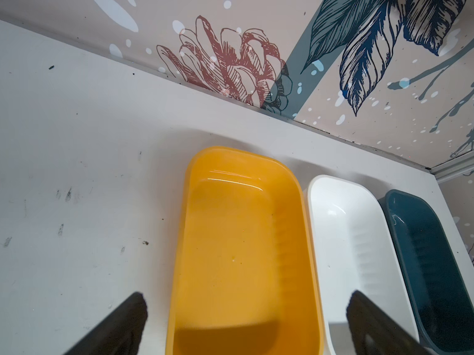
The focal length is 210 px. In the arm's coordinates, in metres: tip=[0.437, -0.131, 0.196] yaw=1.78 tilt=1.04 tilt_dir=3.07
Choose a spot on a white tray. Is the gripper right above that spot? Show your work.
White tray: pixel (355, 253)
Going straight down, the gripper lands at: (178, 303)
Gap right in the picture ≈ 0.295 m
Gap up in the picture ≈ 0.074 m
Picture right, in the arm's axes = (cos(yaw), sin(yaw)) = (cos(1.78), sin(1.78)) = (-0.208, 0.978)
Picture up, in the arm's axes = (-sin(yaw), cos(yaw)) = (-0.978, -0.208)
Move = gap right * picture right + gap up * picture up = 0.295 * (-0.208, 0.978) + 0.074 * (-0.978, -0.208) = (-0.134, 0.273) m
New position = tip + move = (0.437, -0.131) + (-0.134, 0.273) = (0.303, 0.142) m
Distance to move = sqrt((-0.134)^2 + 0.273^2) = 0.304 m
Lined up (within 0.02 m)? 0.304 >= 0.02, so no
